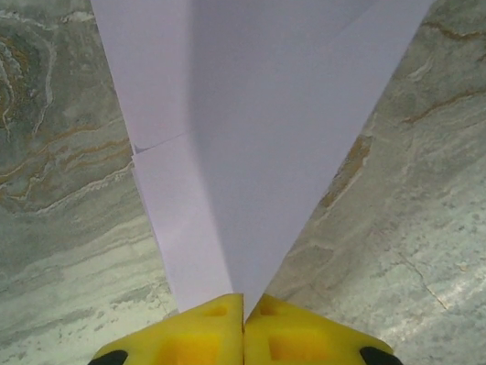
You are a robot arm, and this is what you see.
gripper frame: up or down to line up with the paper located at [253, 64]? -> up
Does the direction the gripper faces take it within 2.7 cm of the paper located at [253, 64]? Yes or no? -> no
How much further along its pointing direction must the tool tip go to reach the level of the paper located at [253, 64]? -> about 4.3 cm
